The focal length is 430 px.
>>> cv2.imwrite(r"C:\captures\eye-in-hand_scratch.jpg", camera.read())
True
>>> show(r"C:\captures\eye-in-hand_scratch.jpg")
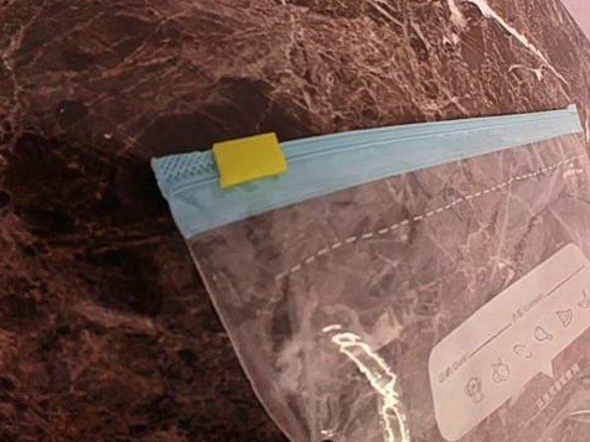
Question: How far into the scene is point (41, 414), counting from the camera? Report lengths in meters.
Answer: approximately 0.065 m

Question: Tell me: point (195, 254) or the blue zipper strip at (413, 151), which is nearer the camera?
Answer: point (195, 254)

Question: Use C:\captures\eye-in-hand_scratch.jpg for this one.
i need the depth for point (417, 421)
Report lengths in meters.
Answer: approximately 0.118 m

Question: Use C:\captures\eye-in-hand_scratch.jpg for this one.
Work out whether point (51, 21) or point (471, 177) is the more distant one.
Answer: point (471, 177)

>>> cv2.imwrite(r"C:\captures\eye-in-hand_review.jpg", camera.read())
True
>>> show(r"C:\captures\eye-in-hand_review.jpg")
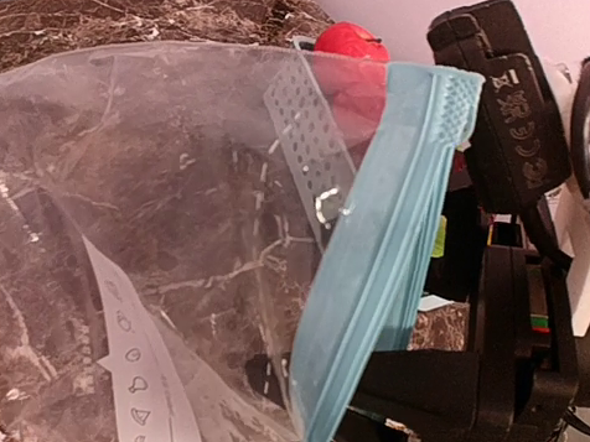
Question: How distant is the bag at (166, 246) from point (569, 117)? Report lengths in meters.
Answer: approximately 0.254 m

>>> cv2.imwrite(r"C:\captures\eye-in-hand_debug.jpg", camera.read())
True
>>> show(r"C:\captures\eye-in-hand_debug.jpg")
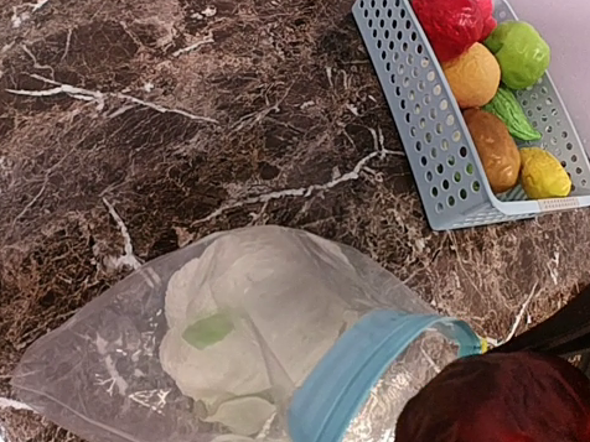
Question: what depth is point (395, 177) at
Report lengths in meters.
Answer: approximately 0.374 m

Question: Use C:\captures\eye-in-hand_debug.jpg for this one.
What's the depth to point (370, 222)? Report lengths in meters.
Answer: approximately 0.346 m

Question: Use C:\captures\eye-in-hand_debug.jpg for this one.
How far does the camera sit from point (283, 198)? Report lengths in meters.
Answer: approximately 0.322 m

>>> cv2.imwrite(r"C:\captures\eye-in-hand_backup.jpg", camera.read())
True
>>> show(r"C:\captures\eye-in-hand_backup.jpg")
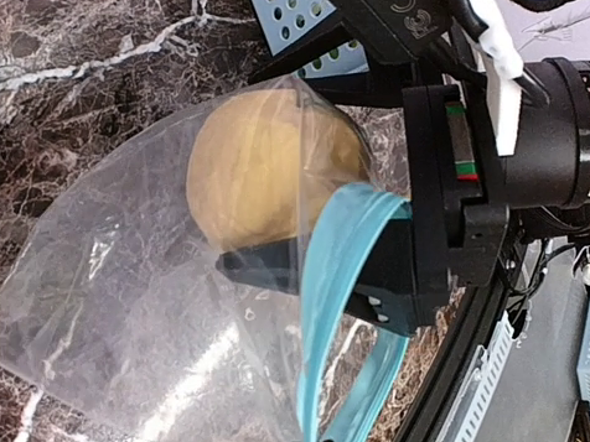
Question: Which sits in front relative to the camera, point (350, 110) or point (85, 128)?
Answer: point (85, 128)

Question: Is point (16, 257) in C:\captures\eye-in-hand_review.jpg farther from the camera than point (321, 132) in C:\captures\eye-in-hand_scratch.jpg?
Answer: yes

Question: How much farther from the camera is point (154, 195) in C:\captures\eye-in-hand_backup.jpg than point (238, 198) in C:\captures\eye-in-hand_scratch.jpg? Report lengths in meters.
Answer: 0.095 m

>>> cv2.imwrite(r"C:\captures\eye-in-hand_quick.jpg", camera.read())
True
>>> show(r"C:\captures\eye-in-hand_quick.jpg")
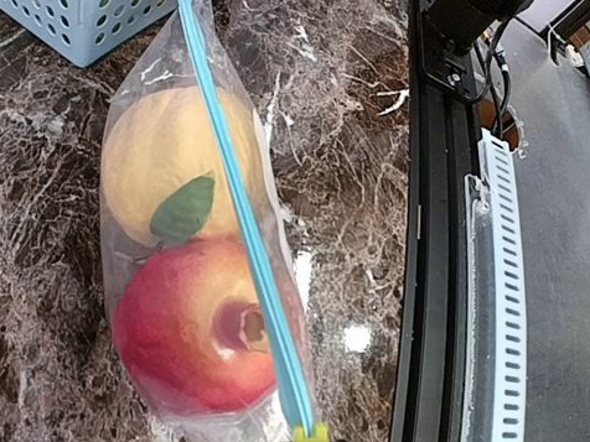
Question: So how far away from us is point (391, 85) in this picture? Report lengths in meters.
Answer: approximately 0.359 m

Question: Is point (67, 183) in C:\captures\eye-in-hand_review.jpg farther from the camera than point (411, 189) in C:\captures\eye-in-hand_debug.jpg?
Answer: no

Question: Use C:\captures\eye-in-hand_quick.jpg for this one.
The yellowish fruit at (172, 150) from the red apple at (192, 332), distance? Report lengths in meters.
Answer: approximately 0.068 m

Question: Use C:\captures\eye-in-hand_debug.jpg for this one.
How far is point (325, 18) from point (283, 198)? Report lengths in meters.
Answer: approximately 0.225 m

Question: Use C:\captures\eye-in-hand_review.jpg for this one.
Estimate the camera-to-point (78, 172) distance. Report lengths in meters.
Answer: approximately 0.270 m

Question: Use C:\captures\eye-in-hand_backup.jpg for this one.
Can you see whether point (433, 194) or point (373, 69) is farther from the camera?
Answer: point (373, 69)

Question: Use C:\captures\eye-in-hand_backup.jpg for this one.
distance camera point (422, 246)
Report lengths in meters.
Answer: approximately 0.114 m

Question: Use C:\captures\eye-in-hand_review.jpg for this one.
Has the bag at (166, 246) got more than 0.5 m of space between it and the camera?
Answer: no

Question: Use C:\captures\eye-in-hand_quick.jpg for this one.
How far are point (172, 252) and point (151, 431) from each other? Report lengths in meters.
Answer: approximately 0.102 m

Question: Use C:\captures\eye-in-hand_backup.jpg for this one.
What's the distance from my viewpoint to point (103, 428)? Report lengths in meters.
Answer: approximately 0.178 m

